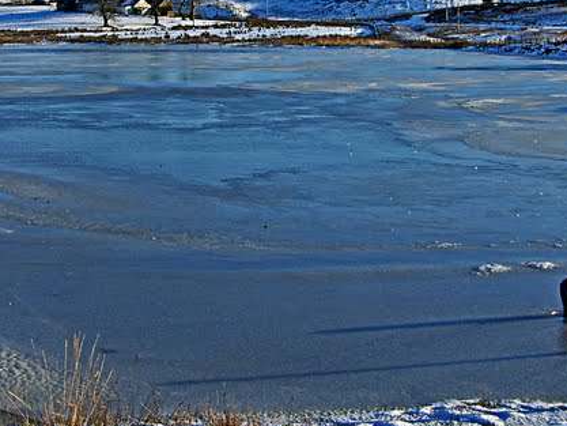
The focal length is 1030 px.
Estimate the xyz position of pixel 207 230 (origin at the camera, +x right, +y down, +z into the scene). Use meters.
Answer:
(-0.85, 0.19, 11.43)

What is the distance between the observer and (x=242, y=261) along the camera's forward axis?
10.1 metres

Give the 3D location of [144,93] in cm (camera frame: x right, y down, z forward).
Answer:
(-410, -353, 2997)

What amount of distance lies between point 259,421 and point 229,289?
3.11 metres

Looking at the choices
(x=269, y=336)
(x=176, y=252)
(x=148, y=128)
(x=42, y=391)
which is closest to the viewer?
(x=42, y=391)

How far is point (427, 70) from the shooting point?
40508 mm

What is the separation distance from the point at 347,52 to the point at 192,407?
51572 mm

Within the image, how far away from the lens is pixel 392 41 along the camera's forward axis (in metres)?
67.9

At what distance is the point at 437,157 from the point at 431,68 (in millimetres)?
25230

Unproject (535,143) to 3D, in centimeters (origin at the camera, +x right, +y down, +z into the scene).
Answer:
(452, -127, 1868)

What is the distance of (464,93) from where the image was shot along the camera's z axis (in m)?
29.5

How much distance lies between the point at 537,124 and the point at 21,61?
32.3m

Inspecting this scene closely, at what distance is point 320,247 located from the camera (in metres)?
10.8

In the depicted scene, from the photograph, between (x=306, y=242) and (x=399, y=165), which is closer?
(x=306, y=242)

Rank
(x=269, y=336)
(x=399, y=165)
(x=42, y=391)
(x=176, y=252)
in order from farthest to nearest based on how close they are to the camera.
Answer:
(x=399, y=165), (x=176, y=252), (x=269, y=336), (x=42, y=391)

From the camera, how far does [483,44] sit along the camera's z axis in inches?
2316

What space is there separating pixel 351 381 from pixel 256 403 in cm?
75

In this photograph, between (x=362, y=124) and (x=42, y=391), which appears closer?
(x=42, y=391)

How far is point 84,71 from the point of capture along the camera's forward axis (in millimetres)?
40465

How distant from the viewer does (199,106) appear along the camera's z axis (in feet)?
83.7

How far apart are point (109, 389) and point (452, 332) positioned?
2761 mm

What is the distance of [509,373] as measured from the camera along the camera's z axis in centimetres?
732

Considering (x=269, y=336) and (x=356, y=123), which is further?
(x=356, y=123)
